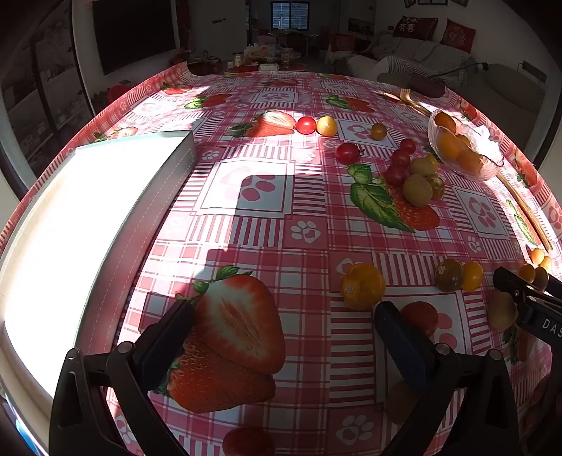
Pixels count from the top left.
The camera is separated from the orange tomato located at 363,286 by 4 inches.
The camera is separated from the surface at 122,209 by 6 inches.
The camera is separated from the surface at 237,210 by 6 inches.
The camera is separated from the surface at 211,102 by 12 inches.
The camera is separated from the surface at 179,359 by 4 inches.
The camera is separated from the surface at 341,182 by 7 inches.
